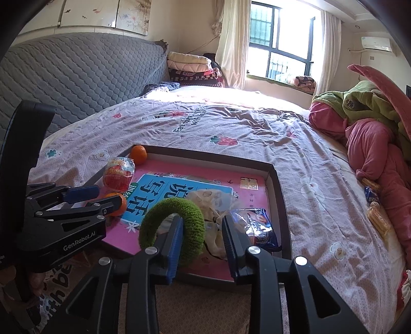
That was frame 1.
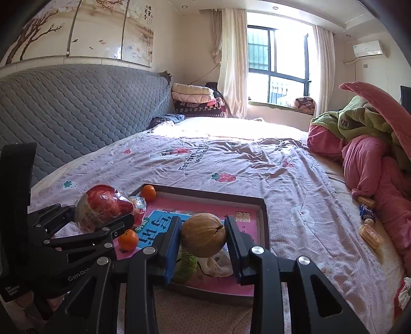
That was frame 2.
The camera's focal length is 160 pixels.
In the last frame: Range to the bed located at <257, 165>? about 55.6 cm
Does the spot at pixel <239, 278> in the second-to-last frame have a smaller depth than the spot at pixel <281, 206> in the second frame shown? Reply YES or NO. YES
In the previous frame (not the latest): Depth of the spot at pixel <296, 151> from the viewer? about 40.0 cm
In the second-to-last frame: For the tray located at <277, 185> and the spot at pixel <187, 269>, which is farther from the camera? the tray located at <277, 185>
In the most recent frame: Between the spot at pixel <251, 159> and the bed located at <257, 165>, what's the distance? about 4.5 cm
